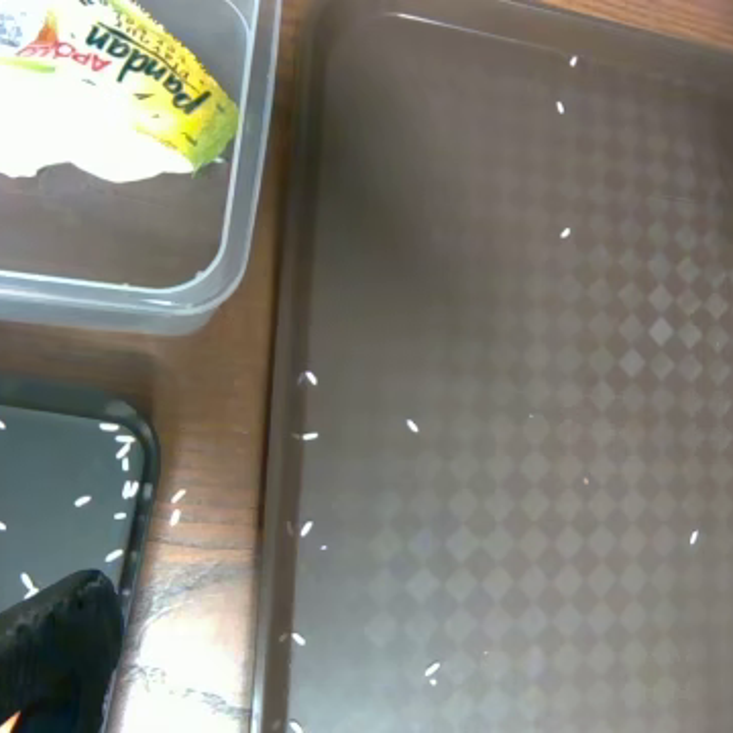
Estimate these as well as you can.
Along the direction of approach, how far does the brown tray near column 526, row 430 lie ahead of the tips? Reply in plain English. Approx. 7.8 in.
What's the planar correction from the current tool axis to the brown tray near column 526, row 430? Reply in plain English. Go 1.7 in right and 3.7 in down.
